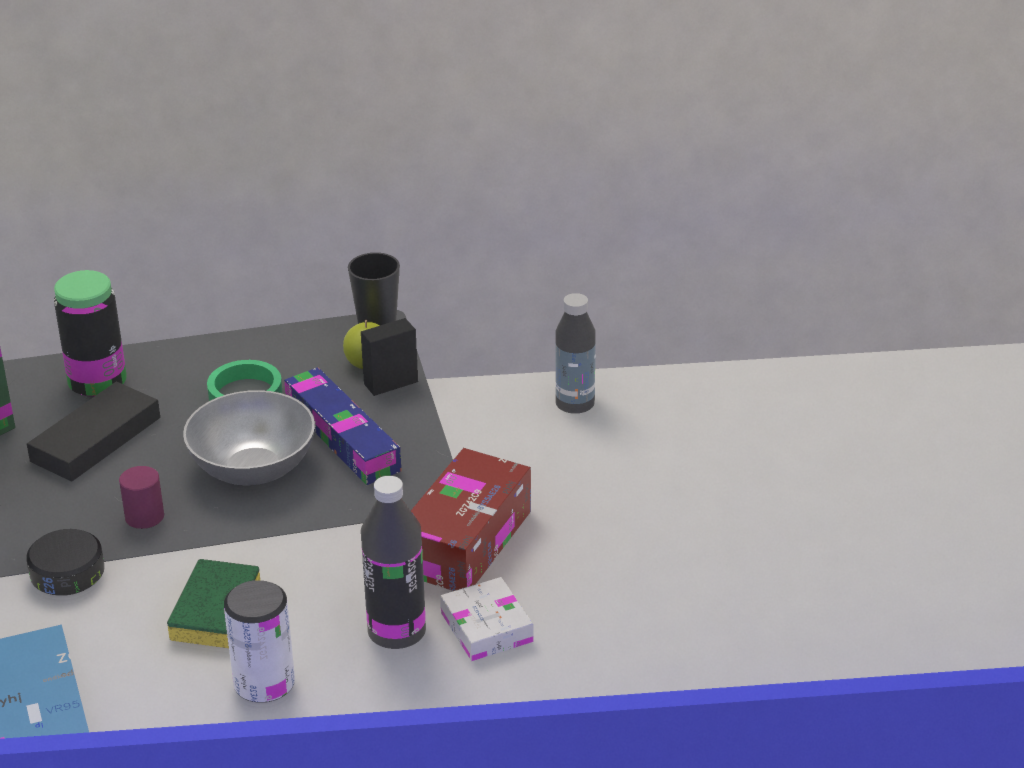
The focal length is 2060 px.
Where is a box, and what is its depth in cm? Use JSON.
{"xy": [471, 517], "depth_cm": 234.6}
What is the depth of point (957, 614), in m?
2.304
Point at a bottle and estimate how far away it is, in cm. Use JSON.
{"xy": [393, 569], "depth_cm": 220.3}
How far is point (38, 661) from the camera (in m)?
2.247
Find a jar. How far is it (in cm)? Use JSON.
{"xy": [89, 332], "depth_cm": 259.7}
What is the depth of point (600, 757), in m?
1.922
